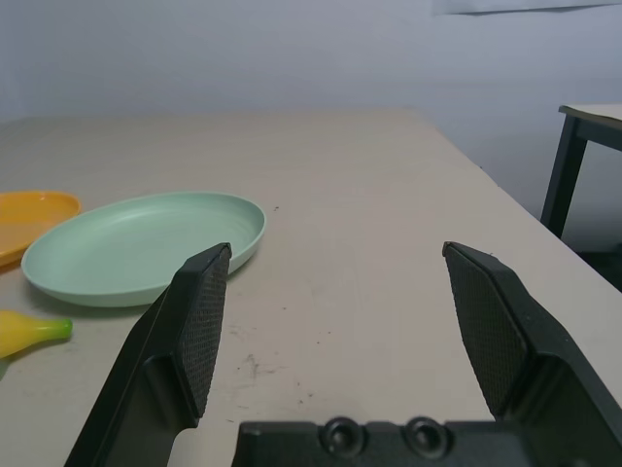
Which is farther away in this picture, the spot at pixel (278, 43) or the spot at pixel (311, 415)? spot at pixel (278, 43)
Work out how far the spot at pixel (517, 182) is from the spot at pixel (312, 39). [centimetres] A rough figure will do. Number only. 65
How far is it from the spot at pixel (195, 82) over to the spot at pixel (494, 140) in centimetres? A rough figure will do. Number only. 75
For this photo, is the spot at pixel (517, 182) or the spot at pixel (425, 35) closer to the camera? spot at pixel (425, 35)
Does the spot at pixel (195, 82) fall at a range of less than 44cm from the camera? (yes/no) No
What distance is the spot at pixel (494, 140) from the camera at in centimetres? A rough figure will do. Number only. 97
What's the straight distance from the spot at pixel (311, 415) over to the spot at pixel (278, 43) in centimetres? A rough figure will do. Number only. 85
